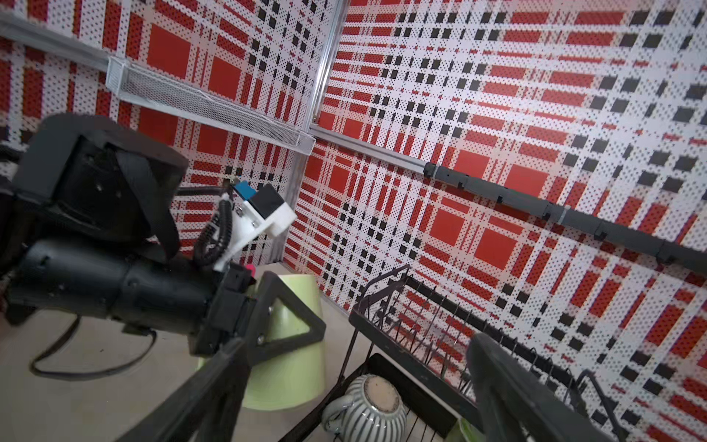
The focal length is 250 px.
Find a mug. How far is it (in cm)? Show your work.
Pixel: (366, 416)
Endpoints: (324, 408), (403, 408)
Apparent size = 403 - 324 = 79 px
Actual size: about 12.2 cm
Distance = focal length * actual size / apparent size = 250 * 12.2 / 79 = 38.6 cm
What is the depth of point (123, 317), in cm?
18.5
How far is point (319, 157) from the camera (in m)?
0.841
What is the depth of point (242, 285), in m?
0.201
